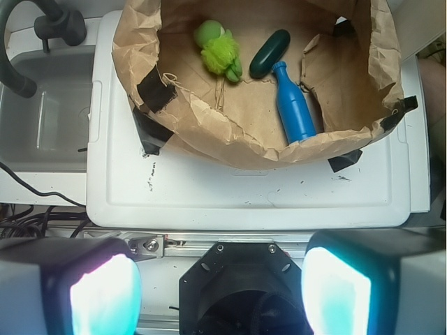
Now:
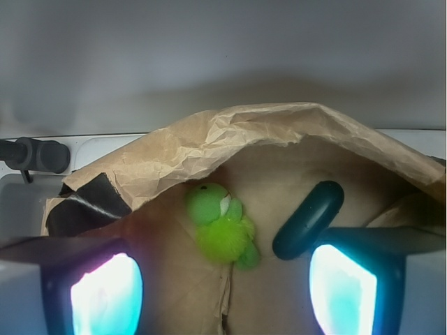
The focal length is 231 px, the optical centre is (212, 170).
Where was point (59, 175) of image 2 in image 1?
[75, 47]
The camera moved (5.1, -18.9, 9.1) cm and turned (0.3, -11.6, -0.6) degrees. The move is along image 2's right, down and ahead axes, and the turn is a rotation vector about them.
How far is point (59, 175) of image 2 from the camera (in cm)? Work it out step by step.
Match in image 1: (75, 47)
Lens distortion: too large to triangulate
Depth by eye: about 27.0 cm
